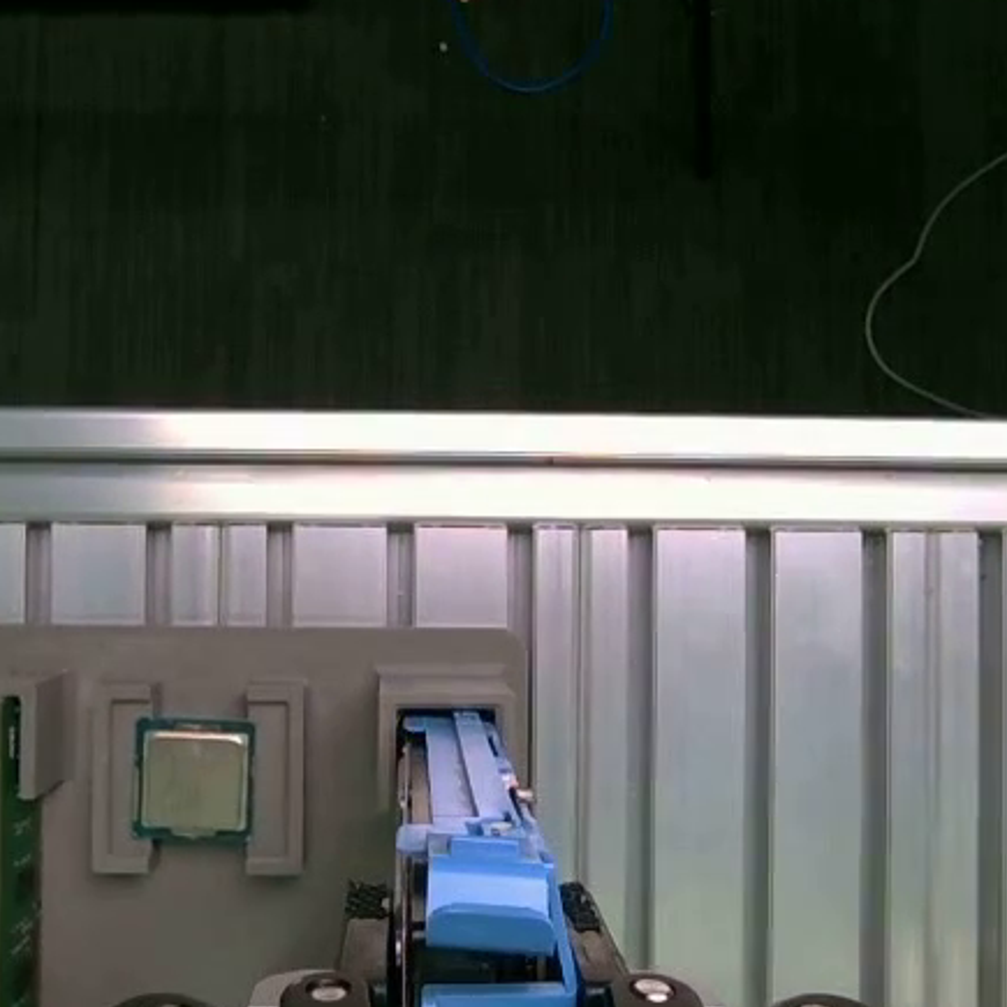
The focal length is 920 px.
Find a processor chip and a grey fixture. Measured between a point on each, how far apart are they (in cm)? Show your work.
Processor chip: pixel (195, 776), depth ≈ 27.9 cm
Grey fixture: pixel (322, 658), depth ≈ 29.3 cm
Difference across the image ≈ 5.1 cm
Depth difference = 29.3 − 27.9 = 1.4 cm
Distance = √(difference across the image² + depth difference²) = √(5.1² + 1.4²) = 5.3 cm
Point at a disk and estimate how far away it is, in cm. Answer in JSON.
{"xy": [475, 880], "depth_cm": 13.4}
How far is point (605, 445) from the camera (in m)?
0.303
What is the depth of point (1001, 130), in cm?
116.7
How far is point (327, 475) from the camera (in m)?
0.303
